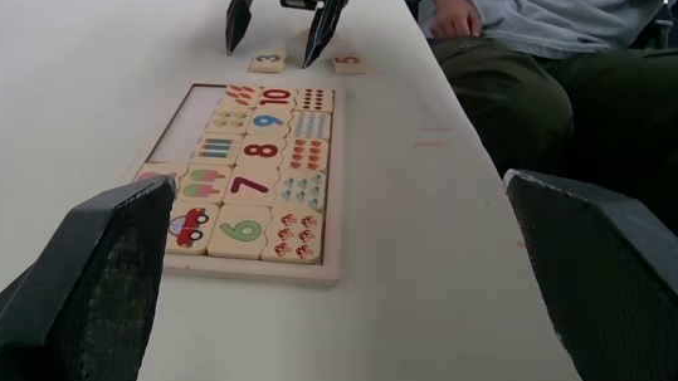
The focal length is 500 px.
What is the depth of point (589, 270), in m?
0.075
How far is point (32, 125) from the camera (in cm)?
34.4
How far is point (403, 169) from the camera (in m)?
0.305
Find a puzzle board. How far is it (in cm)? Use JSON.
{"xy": [252, 151], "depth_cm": 31.0}
